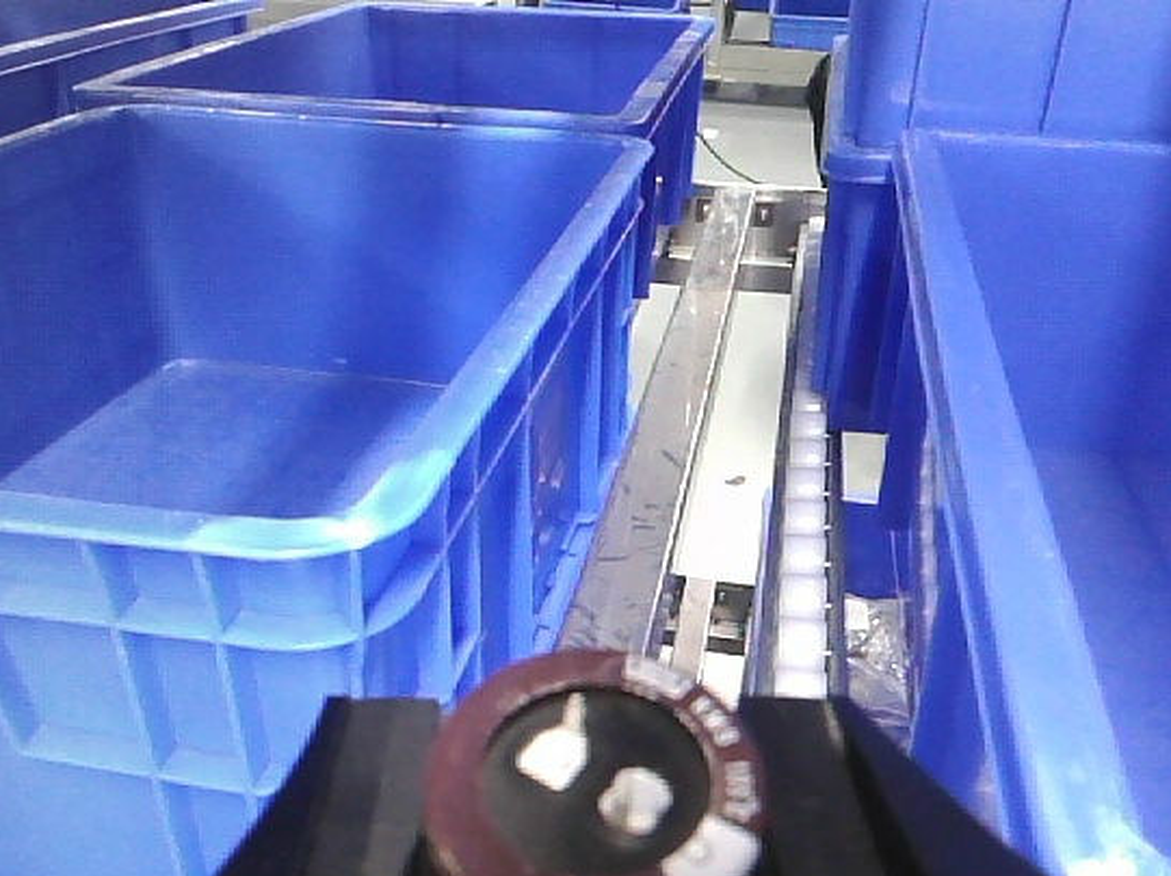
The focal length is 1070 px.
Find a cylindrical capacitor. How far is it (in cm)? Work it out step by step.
Position in the image: (594, 810)
Edge pixels: (429, 844), (758, 844)
Apparent size = 758 - 429 = 329 px
Real size ~ 2.5 cm
Distance from the camera = focal length * real size / apparent size = 1070 * 2.5 / 329 = 8.1 cm
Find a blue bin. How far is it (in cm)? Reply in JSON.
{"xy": [267, 444], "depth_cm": 59.6}
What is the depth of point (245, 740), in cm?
26.6
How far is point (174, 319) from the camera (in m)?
0.663
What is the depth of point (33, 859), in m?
0.316
